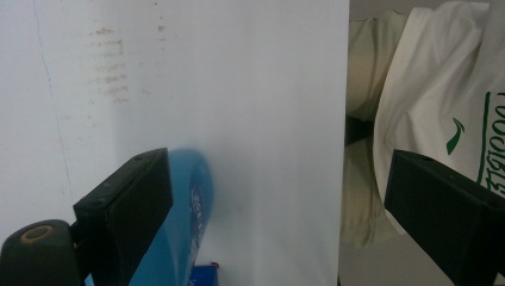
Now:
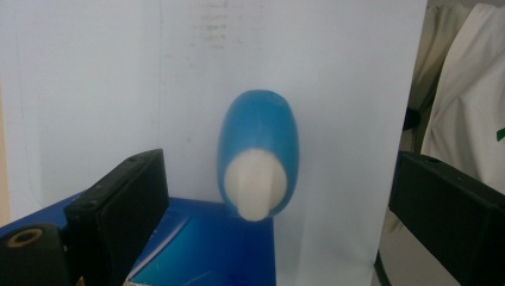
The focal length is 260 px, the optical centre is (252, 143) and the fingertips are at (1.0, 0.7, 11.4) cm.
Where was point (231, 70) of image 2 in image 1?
[142, 126]
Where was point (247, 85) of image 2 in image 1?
[161, 142]
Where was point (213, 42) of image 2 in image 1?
[115, 96]
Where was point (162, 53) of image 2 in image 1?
[58, 114]
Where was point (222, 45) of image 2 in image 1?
[125, 98]
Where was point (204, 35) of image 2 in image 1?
[103, 89]
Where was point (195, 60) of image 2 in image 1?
[99, 118]
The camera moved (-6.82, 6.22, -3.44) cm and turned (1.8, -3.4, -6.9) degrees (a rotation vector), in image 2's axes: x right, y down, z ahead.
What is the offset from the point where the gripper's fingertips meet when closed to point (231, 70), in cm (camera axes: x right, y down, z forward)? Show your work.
Same point in image 1: (142, 126)
Lens distortion: small
Without the rotation = (142, 126) rotated by (-1.8, 3.4, 6.9) degrees = (162, 123)
Parallax in x = 162 − 231 = -69 px
Pixels from centre = 162 − 252 = -90 px
Depth = (focal length × move right − pixels from centre × move ahead) / parallax = (260 × (-6.82) − (-90) × (-3.44)) / (-69) = (-1773.2 − 309.6) / (-69) = -2082.8 / (-69) = 30.2 cm
Right of the camera = (x − centre x) × depth / focal length = (231 − 252) × 30.2 / 260 = -2.4 cm
Down from the camera = (y − centre y) × depth / focal length = (70 − 143) × 30.2 / 260 = -8.5 cm
Offset = (right, down, depth) − fingertips = (-2.4, -8.5, 30.2) − (1.0, 0.7, 11.4) = (-3.4, -9.2, 18.8) cm
If I closed now, would that point be between the fingertips? no
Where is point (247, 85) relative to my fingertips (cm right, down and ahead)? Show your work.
Same point in image 1: (161, 142)
Lens distortion: small
Without the rotation = (161, 142) rotated by (-1.8, 3.4, 6.9) degrees = (178, 140)
Parallax in x = 178 − 247 = -69 px
Pixels from centre = 178 − 252 = -74 px
Depth = (focal length × move right − pixels from centre × move ahead) / parallax = (260 × (-6.82) − (-74) × (-3.44)) / (-69) = (-1773.2 − 254.56) / (-69) = -2027.76 / (-69) = 29.4 cm
Right of the camera = (x − centre x) × depth / focal length = (247 − 252) × 29.4 / 260 = -0.6 cm
Down from the camera = (y − centre y) × depth / focal length = (85 − 143) × 29.4 / 260 = -6.6 cm
Offset = (right, down, depth) − fingertips = (-0.6, -6.6, 29.4) − (1.0, 0.7, 11.4) = (-1.6, -7.3, 18.0) cm
If I closed now, would that point be between the fingertips? no
